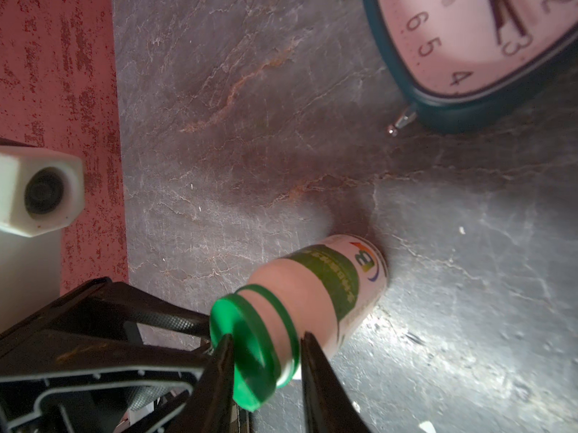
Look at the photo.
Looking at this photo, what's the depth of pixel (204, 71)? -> Depth: 24.8 centimeters.
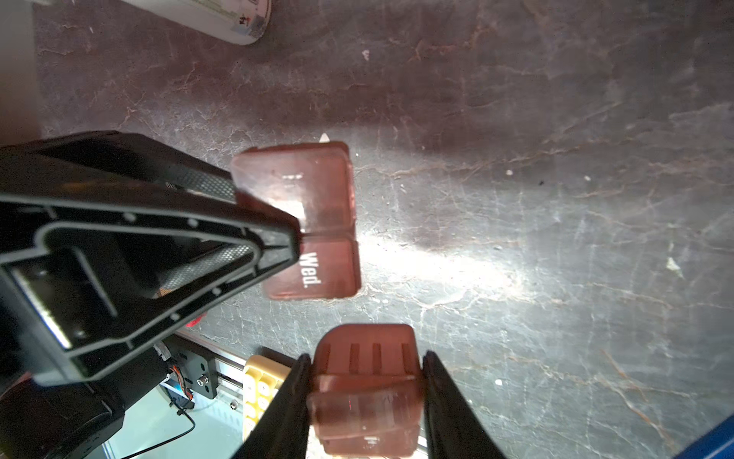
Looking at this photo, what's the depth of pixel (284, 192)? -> Depth: 8.9 centimeters.
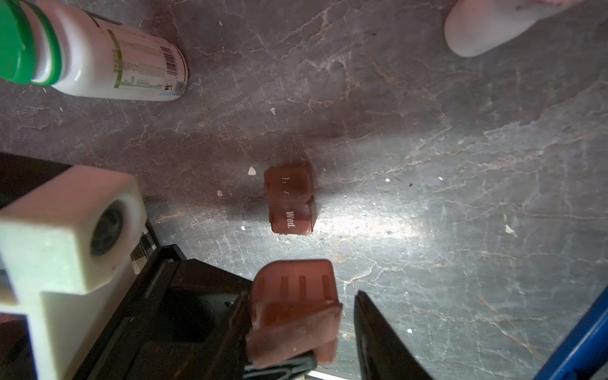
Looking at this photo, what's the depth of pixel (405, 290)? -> Depth: 20.2 centimeters.
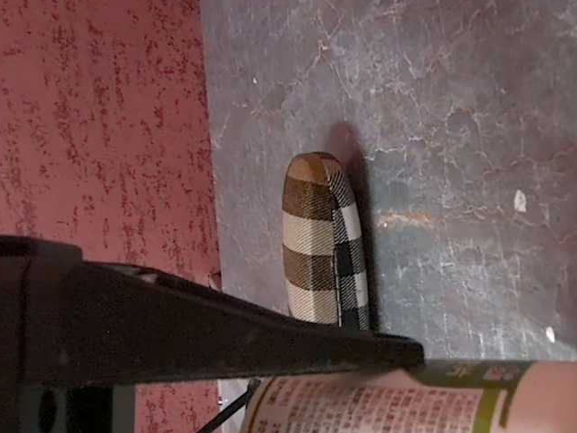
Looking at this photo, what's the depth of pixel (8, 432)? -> Depth: 12.3 centimeters.
